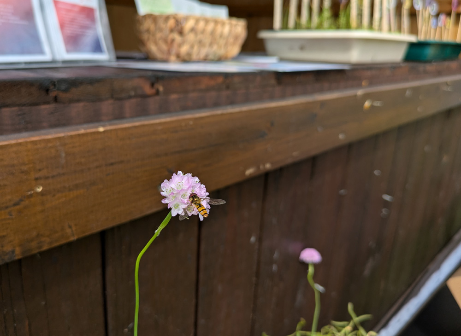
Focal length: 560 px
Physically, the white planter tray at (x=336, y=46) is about 0.35 meters in length.
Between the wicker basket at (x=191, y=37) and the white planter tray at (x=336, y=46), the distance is 0.36 meters.
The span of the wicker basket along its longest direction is 0.19 meters.
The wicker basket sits 1.00 meters from the camera.
